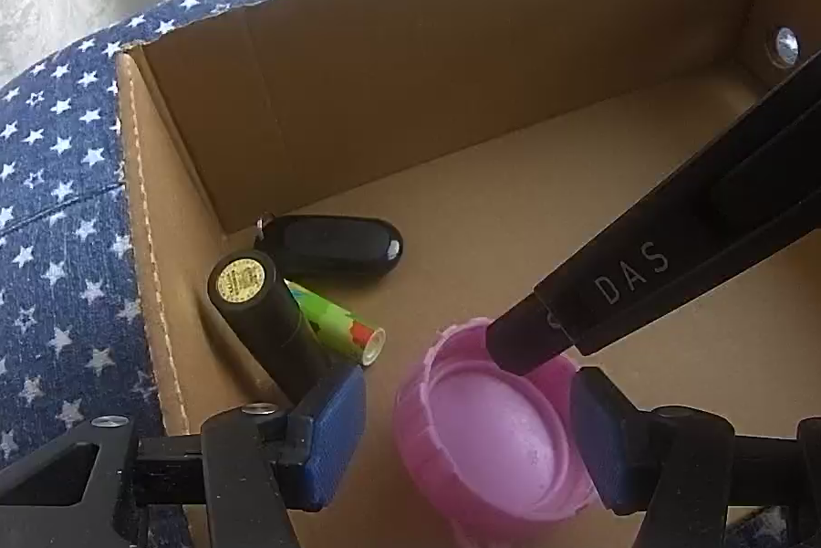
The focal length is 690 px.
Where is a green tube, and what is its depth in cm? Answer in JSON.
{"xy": [341, 325], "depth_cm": 24.4}
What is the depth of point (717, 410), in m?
0.232
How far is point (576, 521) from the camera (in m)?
0.207
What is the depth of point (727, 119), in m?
0.324
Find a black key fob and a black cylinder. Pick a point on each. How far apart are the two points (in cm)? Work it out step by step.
Black key fob: pixel (334, 244), depth ~ 26.8 cm
Black cylinder: pixel (270, 321), depth ~ 19.2 cm
Gap across the image ~ 2.0 cm
Depth gap = 26.8 - 19.2 = 7.6 cm
Total distance = sqrt(gap across the image**2 + depth gap**2) = sqrt(2.0**2 + 7.6**2) = 7.9 cm
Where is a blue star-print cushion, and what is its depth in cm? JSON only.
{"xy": [37, 257], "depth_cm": 28.6}
